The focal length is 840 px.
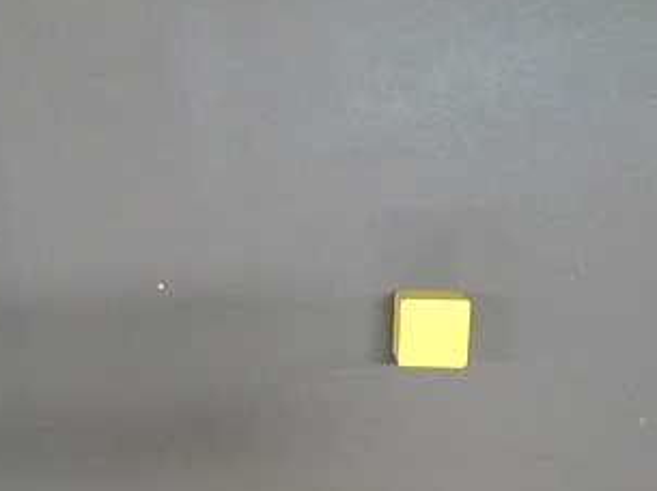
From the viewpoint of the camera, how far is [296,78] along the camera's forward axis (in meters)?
0.62

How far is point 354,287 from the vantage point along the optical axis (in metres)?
0.64

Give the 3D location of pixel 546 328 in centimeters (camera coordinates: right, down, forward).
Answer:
(16.7, 6.5, 64.2)

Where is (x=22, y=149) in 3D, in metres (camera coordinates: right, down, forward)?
(-0.228, -0.070, 0.626)

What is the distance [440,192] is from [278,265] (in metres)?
0.13

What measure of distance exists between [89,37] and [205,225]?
6.22 inches

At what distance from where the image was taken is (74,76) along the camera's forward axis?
62.2 cm

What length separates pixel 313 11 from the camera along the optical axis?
619 millimetres

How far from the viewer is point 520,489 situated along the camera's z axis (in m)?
0.65

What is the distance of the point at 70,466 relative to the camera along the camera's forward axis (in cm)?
64.9

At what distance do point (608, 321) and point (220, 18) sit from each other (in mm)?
368

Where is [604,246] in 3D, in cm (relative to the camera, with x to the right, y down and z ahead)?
(20.8, 0.2, 63.6)

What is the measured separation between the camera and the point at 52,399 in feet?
2.11

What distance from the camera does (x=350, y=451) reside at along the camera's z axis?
65.0cm

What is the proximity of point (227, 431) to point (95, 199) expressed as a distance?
20.5cm

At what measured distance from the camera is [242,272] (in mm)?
636

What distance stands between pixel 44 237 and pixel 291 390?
0.728 ft

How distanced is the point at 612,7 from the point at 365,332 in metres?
0.30
